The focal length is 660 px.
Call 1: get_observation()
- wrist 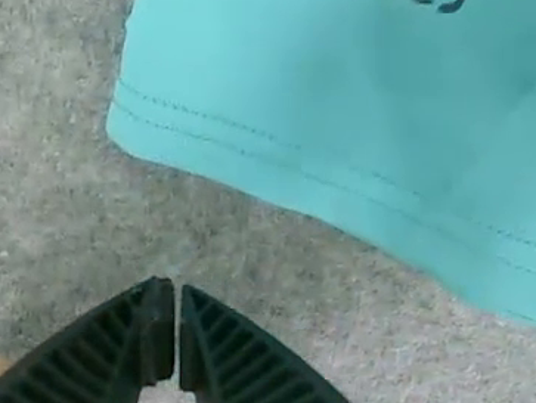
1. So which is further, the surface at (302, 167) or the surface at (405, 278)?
the surface at (405, 278)
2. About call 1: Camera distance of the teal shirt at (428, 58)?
166 millimeters
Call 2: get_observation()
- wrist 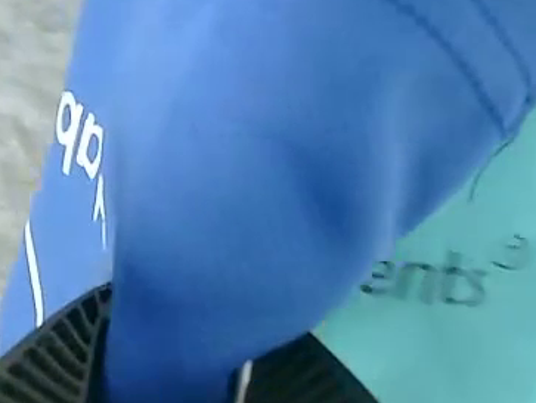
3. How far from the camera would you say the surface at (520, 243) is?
215 millimeters
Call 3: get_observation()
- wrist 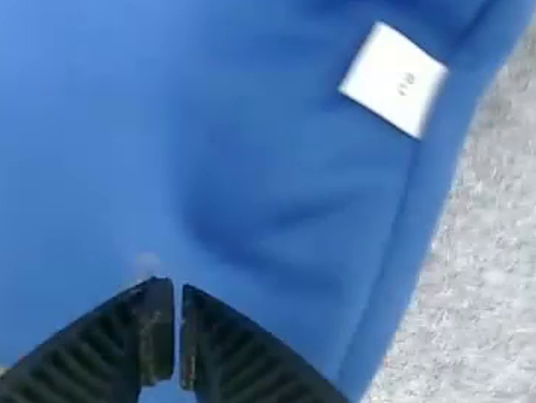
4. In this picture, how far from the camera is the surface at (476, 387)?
256 millimeters
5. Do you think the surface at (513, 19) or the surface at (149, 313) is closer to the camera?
the surface at (149, 313)
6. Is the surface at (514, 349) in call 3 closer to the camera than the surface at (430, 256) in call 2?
no
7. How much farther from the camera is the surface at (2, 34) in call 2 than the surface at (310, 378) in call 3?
143 millimeters
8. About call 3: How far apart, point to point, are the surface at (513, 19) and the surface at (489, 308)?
106 millimeters
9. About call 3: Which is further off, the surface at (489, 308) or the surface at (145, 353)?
the surface at (489, 308)
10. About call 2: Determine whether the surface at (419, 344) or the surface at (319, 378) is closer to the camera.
the surface at (319, 378)
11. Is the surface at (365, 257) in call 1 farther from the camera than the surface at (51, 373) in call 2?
yes
